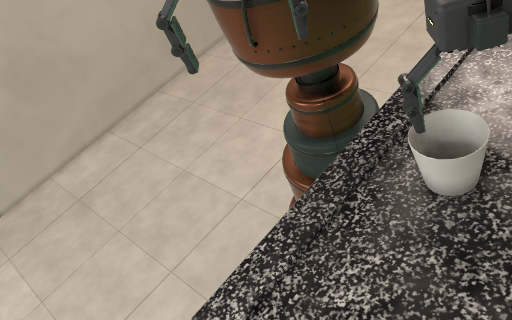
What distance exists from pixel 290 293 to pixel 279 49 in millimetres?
594

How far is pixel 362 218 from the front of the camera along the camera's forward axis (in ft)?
2.293

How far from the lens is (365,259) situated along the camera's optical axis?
0.646 m

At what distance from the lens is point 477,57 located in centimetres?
88.4

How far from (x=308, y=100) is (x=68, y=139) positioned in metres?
2.031

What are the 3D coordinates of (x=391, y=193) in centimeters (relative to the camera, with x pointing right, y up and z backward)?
(20.9, -5.2, -71.5)

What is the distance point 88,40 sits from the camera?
9.032 feet

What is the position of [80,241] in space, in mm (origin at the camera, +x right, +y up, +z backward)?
(-870, -404, -2299)

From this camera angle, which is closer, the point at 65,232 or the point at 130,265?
the point at 130,265

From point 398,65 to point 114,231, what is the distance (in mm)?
1705

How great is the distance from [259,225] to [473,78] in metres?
1.278

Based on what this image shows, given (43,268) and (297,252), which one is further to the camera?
(43,268)

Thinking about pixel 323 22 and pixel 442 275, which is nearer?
pixel 442 275

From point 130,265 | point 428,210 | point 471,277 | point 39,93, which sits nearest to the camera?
point 471,277

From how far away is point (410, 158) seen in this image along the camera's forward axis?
29.70 inches

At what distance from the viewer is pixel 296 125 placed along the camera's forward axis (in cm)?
138.8

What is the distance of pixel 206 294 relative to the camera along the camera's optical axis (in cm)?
181.6

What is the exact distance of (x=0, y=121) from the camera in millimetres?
2543

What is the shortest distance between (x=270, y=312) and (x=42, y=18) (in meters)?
2.455

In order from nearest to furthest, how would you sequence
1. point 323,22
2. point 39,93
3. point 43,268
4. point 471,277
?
point 471,277, point 323,22, point 43,268, point 39,93

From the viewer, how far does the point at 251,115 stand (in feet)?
8.542

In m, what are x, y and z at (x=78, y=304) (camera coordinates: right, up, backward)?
(-0.765, -0.623, -2.000)

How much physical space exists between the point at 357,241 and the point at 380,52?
2.168m
